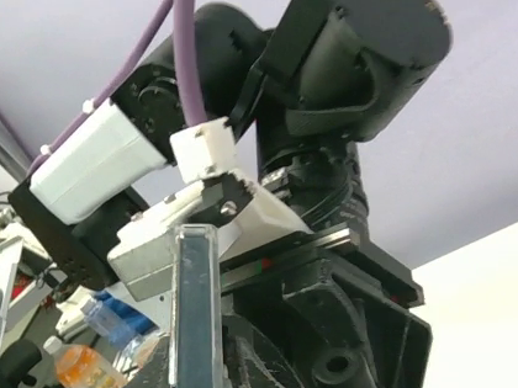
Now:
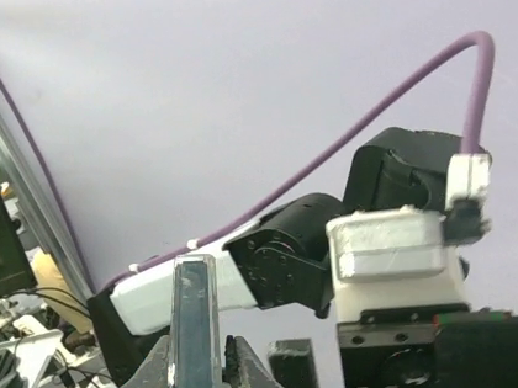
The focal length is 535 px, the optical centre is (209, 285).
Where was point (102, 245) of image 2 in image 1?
[45, 133]
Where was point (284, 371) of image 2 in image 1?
moved
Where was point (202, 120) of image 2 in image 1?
out of view
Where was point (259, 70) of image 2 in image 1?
out of view
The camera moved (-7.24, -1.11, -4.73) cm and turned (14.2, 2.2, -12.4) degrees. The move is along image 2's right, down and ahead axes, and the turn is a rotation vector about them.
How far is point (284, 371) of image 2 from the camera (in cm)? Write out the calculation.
Same point in image 1: it moved, so can't triangulate
Estimated depth ≈ 25.0 cm
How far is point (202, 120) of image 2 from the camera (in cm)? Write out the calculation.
Same point in image 1: out of view, so can't triangulate
Estimated depth ≈ 77.1 cm
